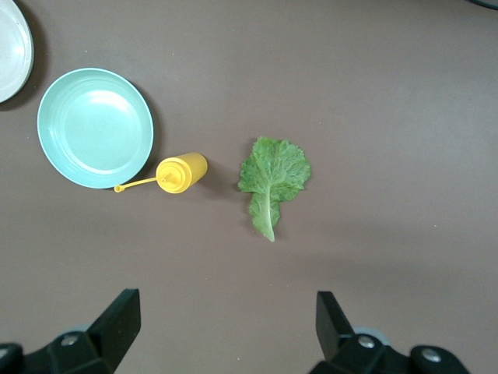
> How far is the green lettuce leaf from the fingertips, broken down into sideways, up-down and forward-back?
right by 5.6 cm, up by 4.7 cm, forward by 35.1 cm
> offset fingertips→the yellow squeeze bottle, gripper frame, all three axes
left by 8.0 cm, up by 5.3 cm, forward by 22.4 cm
